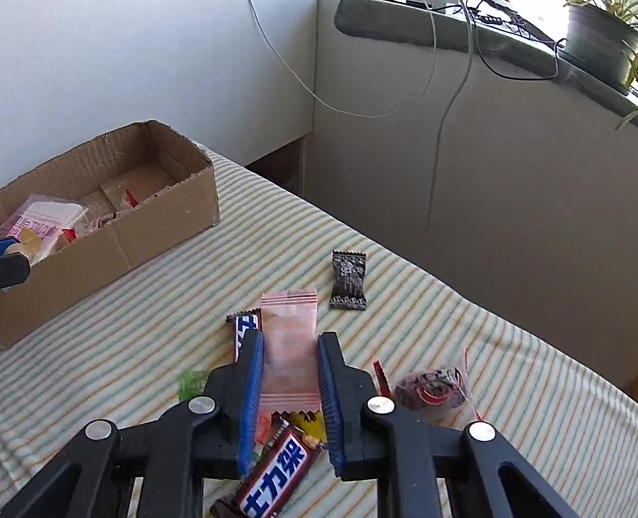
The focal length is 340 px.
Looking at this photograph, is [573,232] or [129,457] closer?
[129,457]

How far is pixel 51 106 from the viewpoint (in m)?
0.274

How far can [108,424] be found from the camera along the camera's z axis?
0.204ft

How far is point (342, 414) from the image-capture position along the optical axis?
78 millimetres

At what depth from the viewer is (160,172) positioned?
0.363 meters

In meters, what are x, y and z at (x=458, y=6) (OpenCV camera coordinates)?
(0.263, -0.443, 0.437)

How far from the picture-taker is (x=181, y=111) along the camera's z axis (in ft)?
1.453

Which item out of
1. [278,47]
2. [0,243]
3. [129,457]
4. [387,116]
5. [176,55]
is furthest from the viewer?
[387,116]

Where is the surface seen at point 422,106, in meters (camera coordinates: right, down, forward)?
(0.185, -0.264, 0.529)

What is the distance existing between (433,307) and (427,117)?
0.404 metres

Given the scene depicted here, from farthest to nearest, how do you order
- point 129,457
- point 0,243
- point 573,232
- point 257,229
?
point 573,232 > point 257,229 > point 0,243 > point 129,457

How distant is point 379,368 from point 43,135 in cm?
43.3

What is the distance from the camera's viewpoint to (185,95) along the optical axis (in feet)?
1.419

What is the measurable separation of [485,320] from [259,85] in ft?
1.699

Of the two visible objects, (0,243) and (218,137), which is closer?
(0,243)

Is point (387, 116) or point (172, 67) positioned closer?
point (172, 67)

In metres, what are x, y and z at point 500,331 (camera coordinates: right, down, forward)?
(0.153, 0.060, 0.247)

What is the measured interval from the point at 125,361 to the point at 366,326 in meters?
0.181

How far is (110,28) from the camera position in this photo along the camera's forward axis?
0.914 ft

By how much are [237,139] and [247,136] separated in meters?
0.023

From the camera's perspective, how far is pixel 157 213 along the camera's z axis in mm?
246

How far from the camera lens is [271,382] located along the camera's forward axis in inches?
4.53

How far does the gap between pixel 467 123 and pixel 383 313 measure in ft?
1.333
